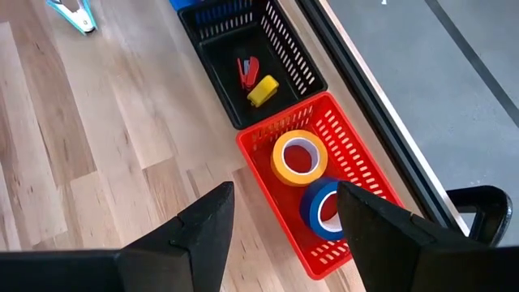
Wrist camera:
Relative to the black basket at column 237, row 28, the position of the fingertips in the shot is lower.
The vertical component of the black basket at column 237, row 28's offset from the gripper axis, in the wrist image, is 8.0 cm up.
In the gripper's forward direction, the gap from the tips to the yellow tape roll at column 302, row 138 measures 18.2 cm.
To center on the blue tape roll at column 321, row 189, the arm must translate right.
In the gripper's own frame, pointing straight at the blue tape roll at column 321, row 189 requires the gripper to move down.
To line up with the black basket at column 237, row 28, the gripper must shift left.
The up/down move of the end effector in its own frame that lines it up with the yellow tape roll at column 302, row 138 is 3.9 cm down.
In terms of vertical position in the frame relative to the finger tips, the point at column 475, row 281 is further down.
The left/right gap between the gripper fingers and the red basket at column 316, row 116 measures 5.2 cm right.
